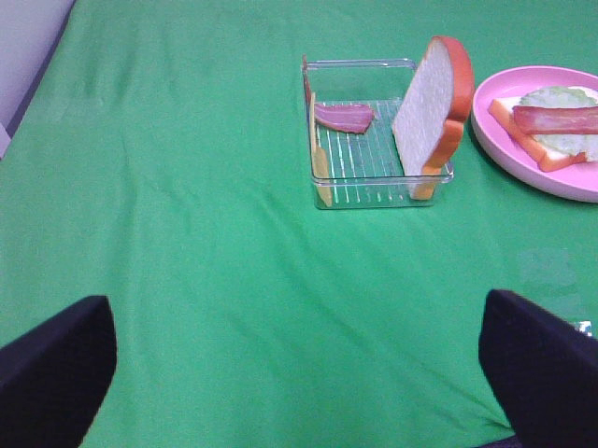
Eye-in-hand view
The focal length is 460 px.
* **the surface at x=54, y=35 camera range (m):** 0.65
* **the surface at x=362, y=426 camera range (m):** 0.33
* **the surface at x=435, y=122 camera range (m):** 0.41
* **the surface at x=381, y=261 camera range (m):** 0.42
